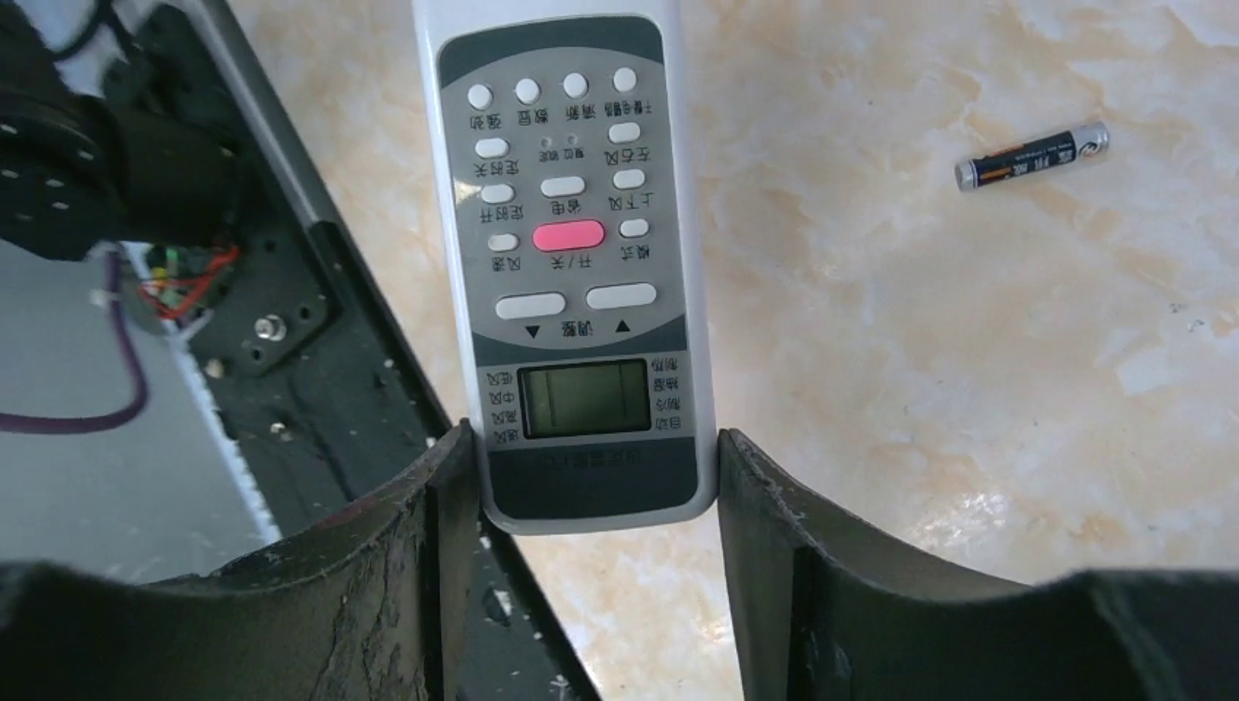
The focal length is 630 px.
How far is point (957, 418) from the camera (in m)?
0.224
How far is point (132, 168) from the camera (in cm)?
26.4
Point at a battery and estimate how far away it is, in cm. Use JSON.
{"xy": [1081, 142], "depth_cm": 19.8}
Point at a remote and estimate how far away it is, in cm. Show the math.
Position in the image: (553, 79)
Opposite edges: (450, 270), (699, 248)
Size in pixels = sqrt((699 - 450)^2 + (270 - 248)^2) = 250 px
Physical size: about 5.1 cm
Depth = focal length * physical size / size in pixels = 630 * 5.1 / 250 = 12.9 cm
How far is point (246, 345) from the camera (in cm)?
32.8
